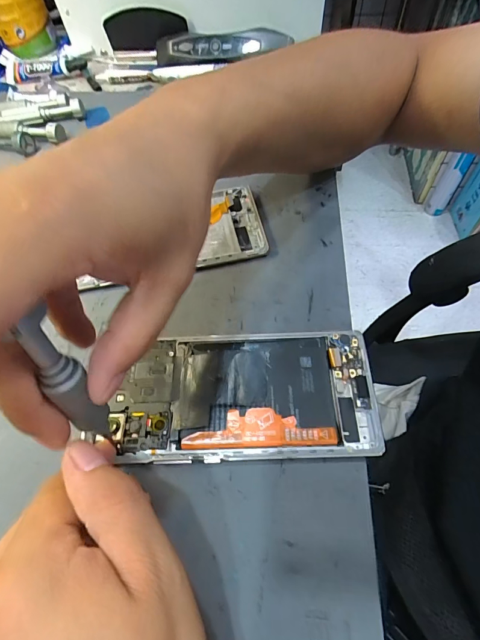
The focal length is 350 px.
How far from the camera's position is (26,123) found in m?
0.344

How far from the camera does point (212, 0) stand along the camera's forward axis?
1.186 ft

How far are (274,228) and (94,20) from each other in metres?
0.337

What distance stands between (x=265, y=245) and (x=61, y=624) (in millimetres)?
216

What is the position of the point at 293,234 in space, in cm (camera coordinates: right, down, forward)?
(4.1, -6.4, 26.4)

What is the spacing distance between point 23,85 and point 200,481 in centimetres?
46.8

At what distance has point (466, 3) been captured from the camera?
1035 mm

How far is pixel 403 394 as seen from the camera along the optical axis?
471 millimetres

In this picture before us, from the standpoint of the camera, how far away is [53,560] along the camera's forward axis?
103 millimetres

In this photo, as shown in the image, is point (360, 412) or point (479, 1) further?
point (479, 1)

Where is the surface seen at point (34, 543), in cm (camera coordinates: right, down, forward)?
(-6.2, 6.7, 10.8)

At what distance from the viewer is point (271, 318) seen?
22.8 cm

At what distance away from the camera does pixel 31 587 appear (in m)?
0.097

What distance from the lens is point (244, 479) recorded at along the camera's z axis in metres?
0.180

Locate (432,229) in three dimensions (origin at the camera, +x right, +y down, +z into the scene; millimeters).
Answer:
(738, -347, 1331)

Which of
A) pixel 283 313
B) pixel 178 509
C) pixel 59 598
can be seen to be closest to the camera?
pixel 59 598

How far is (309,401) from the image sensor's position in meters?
0.191

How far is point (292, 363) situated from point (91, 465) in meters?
0.117

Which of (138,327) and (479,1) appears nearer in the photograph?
(138,327)

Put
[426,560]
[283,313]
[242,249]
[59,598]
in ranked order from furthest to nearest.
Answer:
[426,560] → [242,249] → [283,313] → [59,598]

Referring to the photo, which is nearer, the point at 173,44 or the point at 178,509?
the point at 178,509

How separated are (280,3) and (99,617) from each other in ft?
1.627

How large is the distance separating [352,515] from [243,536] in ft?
0.174
